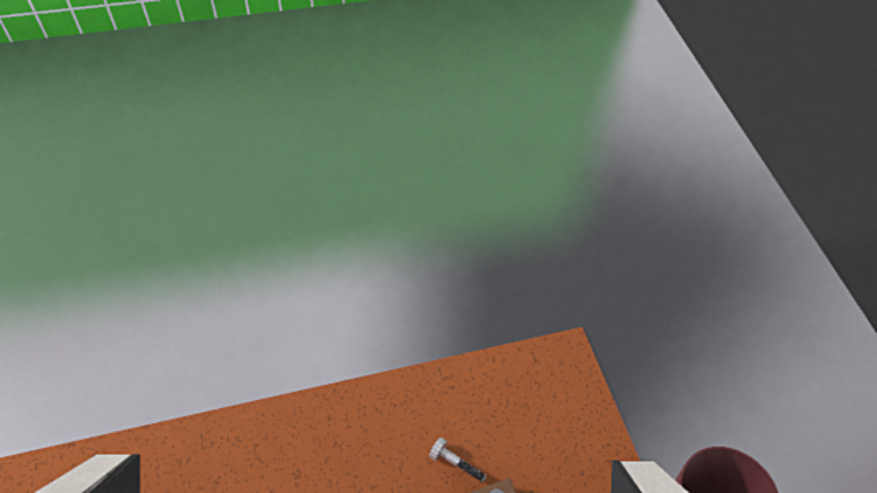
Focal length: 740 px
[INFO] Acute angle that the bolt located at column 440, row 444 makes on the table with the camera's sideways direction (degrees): 34 degrees
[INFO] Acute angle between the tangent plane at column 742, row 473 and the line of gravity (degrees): 4 degrees
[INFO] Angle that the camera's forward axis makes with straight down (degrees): 36 degrees
